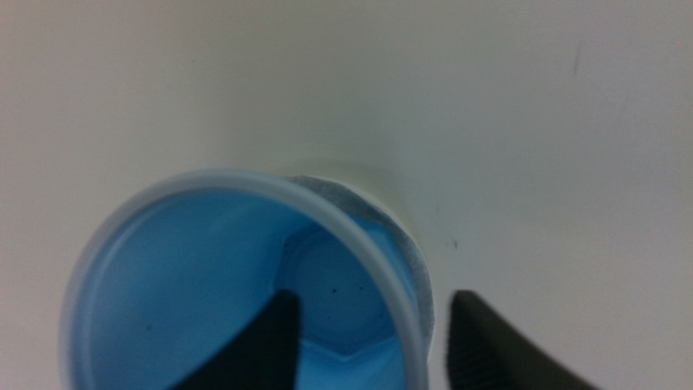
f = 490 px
Operator: camera-to-spot at pixel (x=108, y=237) minus camera-to-spot at pixel (x=590, y=250) in centimetres? Tell me briefly.
Robot: Roughly 4.3 cm farther from the camera.
Operator: Distance of the spot at pixel (x=605, y=358) from the lens in centimetres? Tell me briefly.
Robot: Approximately 14.0 cm.
Operator: Given the spot at pixel (x=36, y=135) and the spot at pixel (x=185, y=289), return the one closer to the camera. Tell me briefly.
Robot: The nearer one is the spot at pixel (x=185, y=289).
